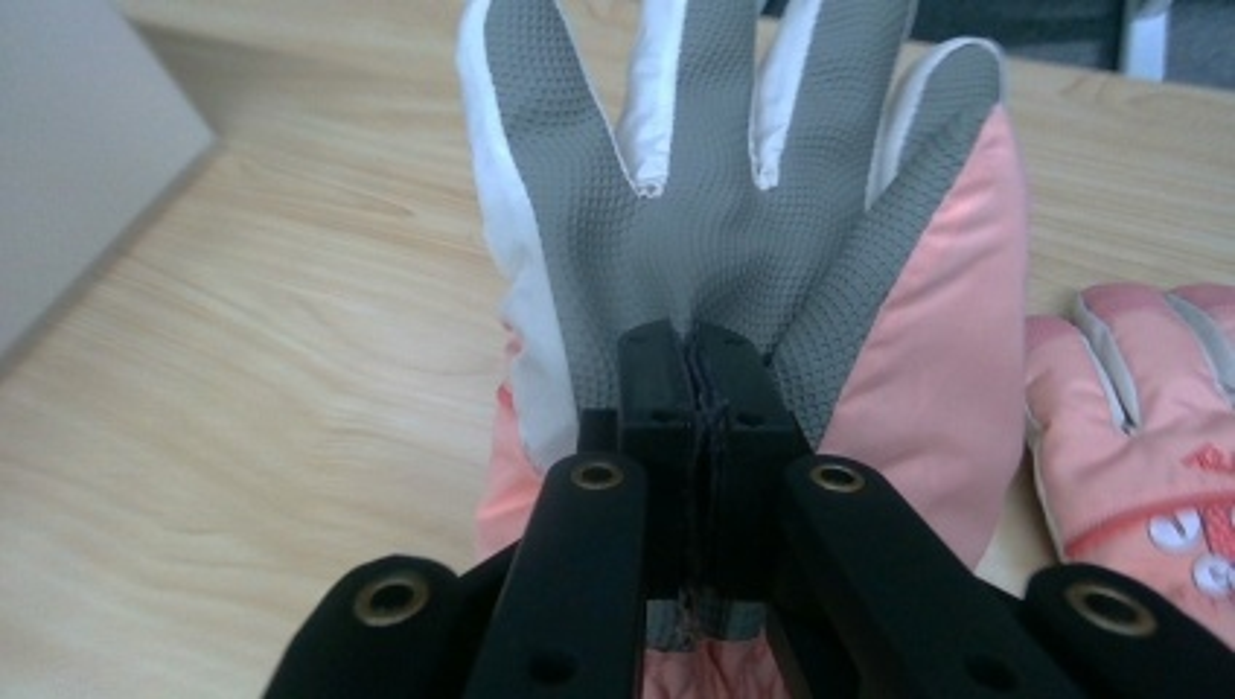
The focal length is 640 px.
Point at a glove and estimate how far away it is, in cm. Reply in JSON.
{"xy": [790, 211], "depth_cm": 13.6}
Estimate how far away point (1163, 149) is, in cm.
28.6
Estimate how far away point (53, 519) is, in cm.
22.7
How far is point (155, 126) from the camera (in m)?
0.289
